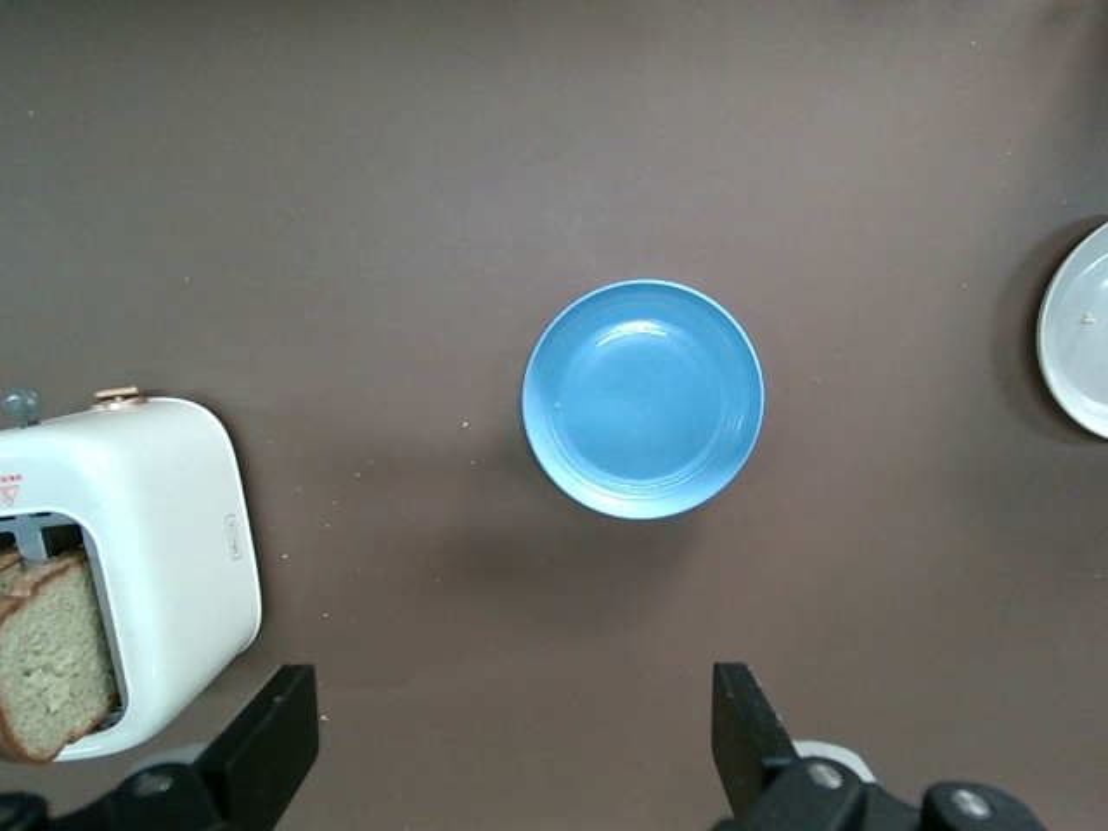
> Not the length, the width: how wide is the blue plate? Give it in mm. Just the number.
196
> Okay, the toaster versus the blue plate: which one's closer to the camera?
toaster
